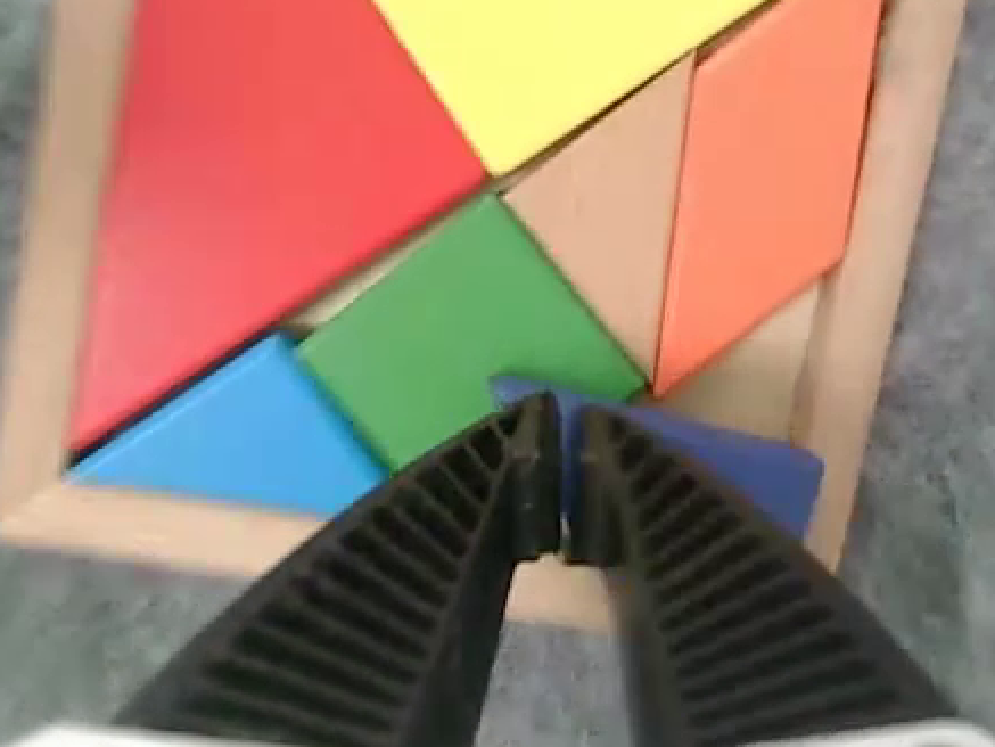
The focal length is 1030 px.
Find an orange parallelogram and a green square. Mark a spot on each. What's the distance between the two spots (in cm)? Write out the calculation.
Orange parallelogram: pixel (773, 162), depth ≈ 15.0 cm
Green square: pixel (477, 317), depth ≈ 14.7 cm
Offset across the image ≈ 4.8 cm
Depth offset = 15.0 − 14.7 = 0.3 cm
Distance = √(offset across the image² + depth offset²) = √(4.8² + 0.3²) = 4.8 cm
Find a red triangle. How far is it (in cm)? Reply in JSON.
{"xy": [256, 105], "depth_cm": 14.4}
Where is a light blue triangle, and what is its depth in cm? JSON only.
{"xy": [247, 431], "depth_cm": 14.7}
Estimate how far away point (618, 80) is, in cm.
14.8
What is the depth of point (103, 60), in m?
0.142
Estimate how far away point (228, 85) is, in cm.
14.4
